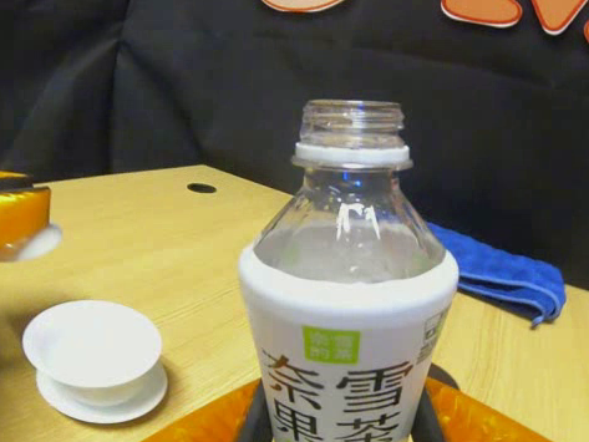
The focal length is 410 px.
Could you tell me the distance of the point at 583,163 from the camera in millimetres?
408

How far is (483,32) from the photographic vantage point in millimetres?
432

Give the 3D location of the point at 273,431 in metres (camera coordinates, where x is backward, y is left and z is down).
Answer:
(-0.121, 0.009, 0.082)

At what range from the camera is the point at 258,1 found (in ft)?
2.077

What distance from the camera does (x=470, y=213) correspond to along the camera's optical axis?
0.529 m

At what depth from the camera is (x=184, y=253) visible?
44.9 centimetres

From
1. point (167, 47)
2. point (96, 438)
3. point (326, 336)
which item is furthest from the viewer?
point (167, 47)

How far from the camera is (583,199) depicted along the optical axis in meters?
0.424

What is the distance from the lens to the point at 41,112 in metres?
0.745

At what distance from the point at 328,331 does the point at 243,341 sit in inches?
9.70

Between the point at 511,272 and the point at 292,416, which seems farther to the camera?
the point at 511,272

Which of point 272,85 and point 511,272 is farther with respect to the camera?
point 272,85

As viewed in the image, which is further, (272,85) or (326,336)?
(272,85)

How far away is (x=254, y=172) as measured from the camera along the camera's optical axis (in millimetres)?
750

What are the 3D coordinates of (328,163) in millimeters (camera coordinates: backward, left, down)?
(-92, -8, -15)

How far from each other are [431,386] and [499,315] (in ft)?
1.102

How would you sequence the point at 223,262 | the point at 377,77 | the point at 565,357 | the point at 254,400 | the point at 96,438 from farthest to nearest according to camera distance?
the point at 377,77
the point at 223,262
the point at 565,357
the point at 96,438
the point at 254,400

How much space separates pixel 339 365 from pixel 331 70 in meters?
0.588

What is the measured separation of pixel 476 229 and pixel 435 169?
0.115 metres

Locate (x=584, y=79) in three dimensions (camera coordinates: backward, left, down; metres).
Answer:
(-0.370, -0.356, -0.201)

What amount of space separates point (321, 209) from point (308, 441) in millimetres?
82

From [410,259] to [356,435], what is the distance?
63 mm

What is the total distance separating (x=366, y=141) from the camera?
9.0 cm
